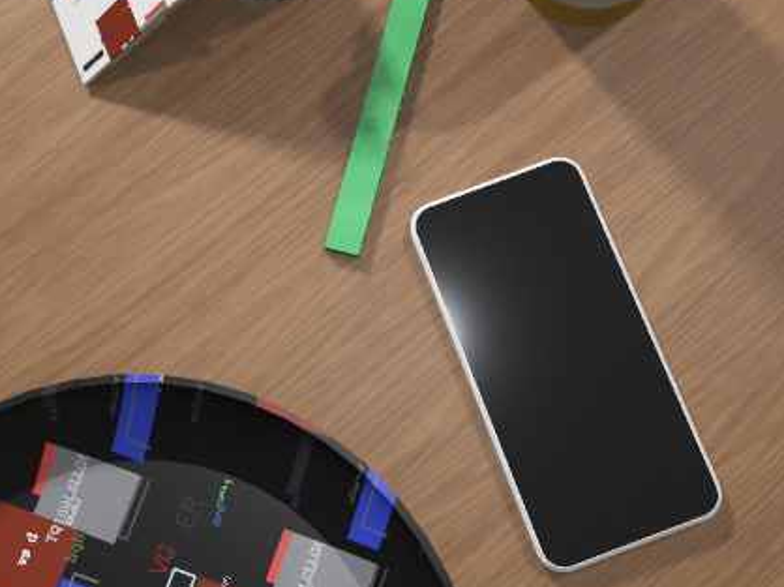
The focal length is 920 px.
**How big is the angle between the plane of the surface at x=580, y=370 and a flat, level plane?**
0°

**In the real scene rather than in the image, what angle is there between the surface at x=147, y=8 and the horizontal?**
32°

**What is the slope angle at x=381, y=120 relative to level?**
1°

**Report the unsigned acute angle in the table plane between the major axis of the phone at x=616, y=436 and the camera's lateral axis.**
69°

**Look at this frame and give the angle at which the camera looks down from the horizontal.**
77°

